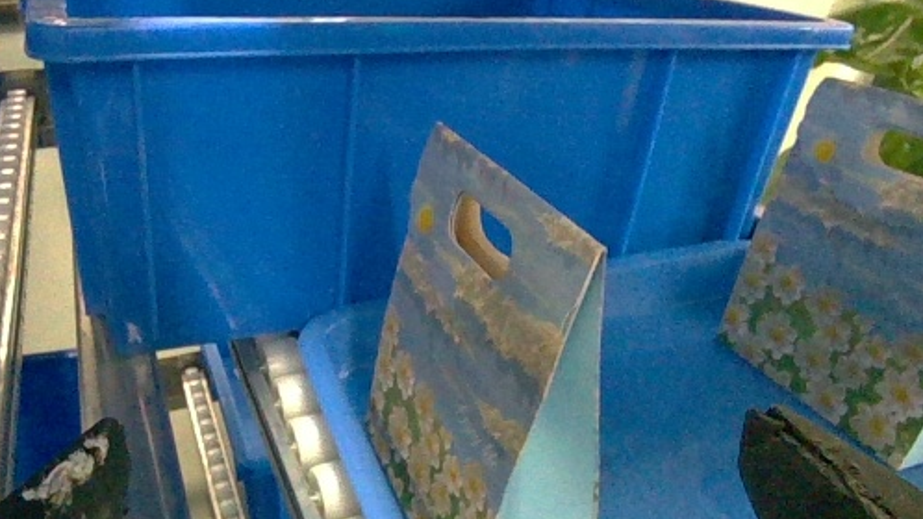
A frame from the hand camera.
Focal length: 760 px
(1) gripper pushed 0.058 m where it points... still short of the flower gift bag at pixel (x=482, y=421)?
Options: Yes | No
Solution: Yes
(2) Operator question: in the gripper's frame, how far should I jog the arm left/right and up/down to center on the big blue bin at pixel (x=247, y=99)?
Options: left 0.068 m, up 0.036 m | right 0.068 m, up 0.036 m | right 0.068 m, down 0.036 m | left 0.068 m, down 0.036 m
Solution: left 0.068 m, down 0.036 m
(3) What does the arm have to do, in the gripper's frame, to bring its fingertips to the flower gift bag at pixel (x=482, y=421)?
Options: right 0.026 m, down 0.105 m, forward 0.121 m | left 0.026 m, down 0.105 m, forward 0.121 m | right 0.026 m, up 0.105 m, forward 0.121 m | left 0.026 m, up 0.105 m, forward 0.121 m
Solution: right 0.026 m, down 0.105 m, forward 0.121 m
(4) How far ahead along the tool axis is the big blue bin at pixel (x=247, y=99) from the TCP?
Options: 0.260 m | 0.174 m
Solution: 0.260 m
